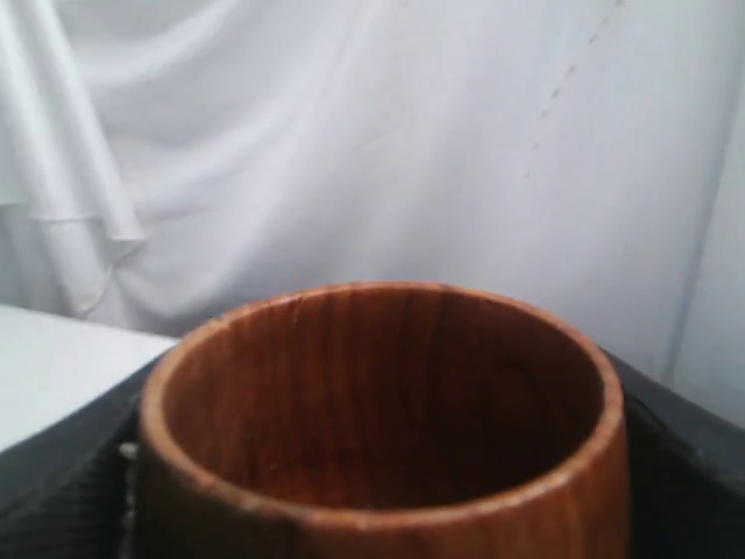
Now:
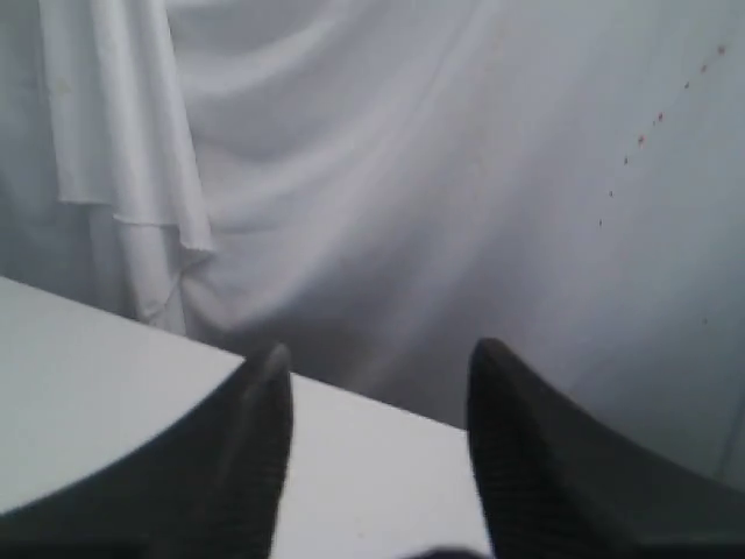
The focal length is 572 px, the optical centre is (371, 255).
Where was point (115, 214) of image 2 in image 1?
[32, 213]
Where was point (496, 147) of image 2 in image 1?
[414, 107]
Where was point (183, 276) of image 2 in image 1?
[116, 268]
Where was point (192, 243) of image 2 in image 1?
[120, 235]
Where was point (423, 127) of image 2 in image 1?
[339, 93]
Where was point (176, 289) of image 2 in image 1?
[111, 282]
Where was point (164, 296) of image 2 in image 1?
[98, 289]
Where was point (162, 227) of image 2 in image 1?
[85, 221]
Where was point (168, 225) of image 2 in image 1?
[91, 218]
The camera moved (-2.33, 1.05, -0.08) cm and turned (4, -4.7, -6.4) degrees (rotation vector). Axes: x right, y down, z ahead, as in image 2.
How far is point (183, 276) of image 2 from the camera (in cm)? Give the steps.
Same point in image 1: (116, 268)
Lens distortion: small
Corrected for the turn = (116, 268) rotated by (-4, 4.7, 6.4) degrees = (168, 282)
Disparity in x = 168 - 183 = -15 px
Pixels from centre = 168 - 371 = -203 px
Depth = (focal length * move right - pixels from centre * move ahead) / disparity = (572 * (-2.33) - (-203) * (-0.08)) / (-15) = (-1332.76 - 16.24) / (-15) = -1349 / (-15) = 89.9 cm
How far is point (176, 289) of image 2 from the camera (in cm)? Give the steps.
Same point in image 1: (111, 282)
Lens distortion: small
Corrected for the turn = (111, 282) rotated by (-4, 4.7, 6.4) degrees = (161, 295)
Disparity in x = 161 - 176 = -15 px
Pixels from centre = 161 - 371 = -210 px
Depth = (focal length * move right - pixels from centre * move ahead) / disparity = (572 * (-2.33) - (-210) * (-0.08)) / (-15) = (-1332.76 - 16.8) / (-15) = -1349.56 / (-15) = 90.0 cm
